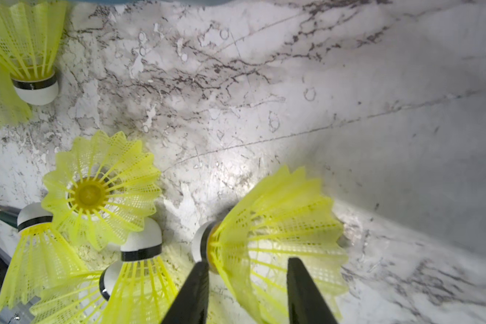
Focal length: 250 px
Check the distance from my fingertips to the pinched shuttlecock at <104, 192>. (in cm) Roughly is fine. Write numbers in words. twelve centimetres
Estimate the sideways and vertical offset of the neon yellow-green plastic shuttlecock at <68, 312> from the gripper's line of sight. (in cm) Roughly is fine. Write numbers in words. fourteen centimetres left and eleven centimetres down
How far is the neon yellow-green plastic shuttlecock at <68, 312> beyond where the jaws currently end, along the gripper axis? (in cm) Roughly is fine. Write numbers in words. five centimetres
